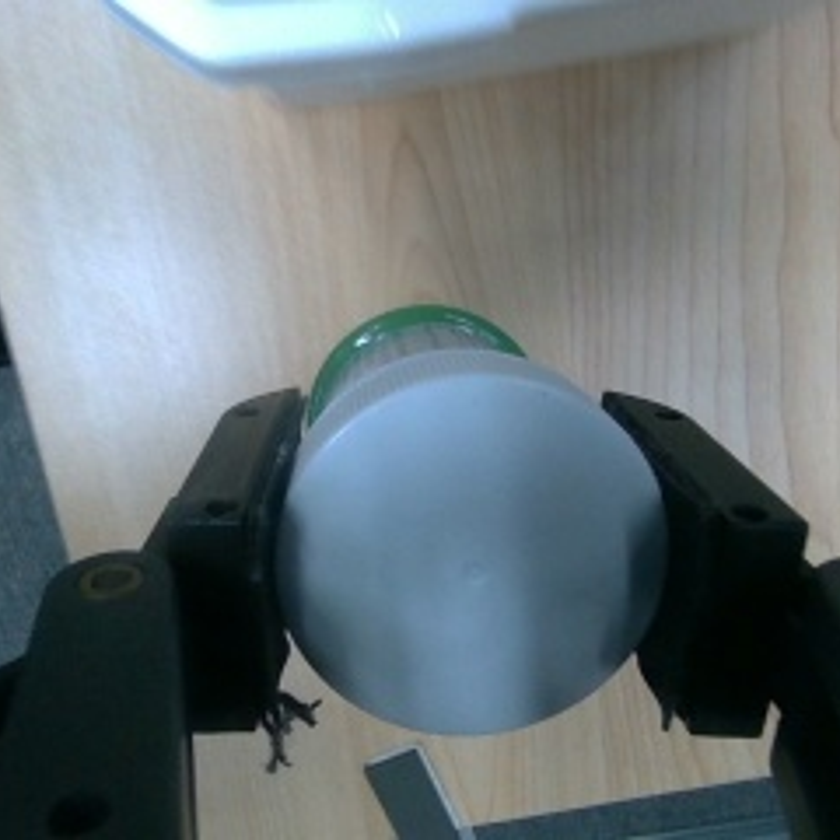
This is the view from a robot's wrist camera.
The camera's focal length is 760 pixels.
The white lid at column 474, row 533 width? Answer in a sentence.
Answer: Side to side, the width of the white lid at column 474, row 533 is about 4.0 centimeters.
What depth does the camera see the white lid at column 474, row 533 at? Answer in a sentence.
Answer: Seen from the camera, the white lid at column 474, row 533 lies at a depth of 7.7 centimeters.
